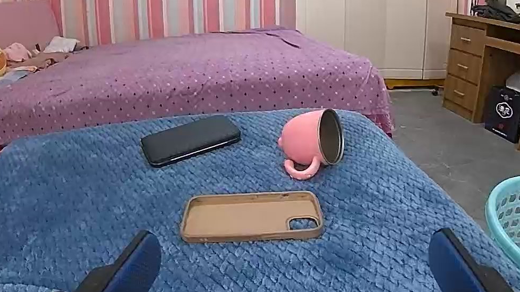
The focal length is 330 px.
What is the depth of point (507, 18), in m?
1.73
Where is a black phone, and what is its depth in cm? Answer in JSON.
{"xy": [190, 140], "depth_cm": 49.4}
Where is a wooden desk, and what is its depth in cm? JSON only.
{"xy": [506, 58], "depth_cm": 185.8}
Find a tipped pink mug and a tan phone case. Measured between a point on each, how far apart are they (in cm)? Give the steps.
Tipped pink mug: pixel (313, 142), depth: about 41.9 cm
Tan phone case: pixel (250, 216), depth: about 35.3 cm
Gap across the image: about 10.9 cm
Depth gap = 41.9 - 35.3 = 6.6 cm
Distance = sqrt(gap across the image^2 + depth gap^2) = sqrt(10.9^2 + 6.6^2) = 12.7 cm
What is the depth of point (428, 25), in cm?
265.5
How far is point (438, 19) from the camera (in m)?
2.65
